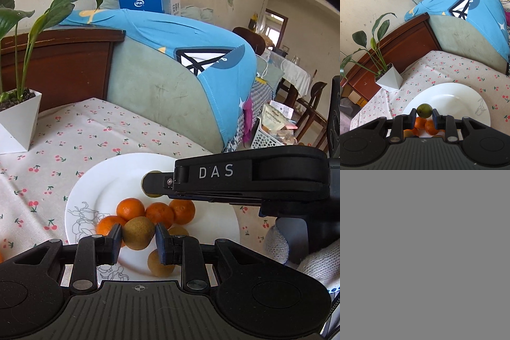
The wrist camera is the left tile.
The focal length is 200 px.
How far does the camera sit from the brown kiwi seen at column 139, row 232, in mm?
Depth: 144mm.
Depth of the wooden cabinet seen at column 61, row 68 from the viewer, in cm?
31.9cm from the camera.
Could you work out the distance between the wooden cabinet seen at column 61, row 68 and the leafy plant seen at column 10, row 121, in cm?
Somewhere around 17.6cm.
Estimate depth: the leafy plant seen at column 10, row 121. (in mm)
Looks like 218mm.
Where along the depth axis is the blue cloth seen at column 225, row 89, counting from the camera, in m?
The camera is 0.304m from the blue cloth seen at column 225, row 89.
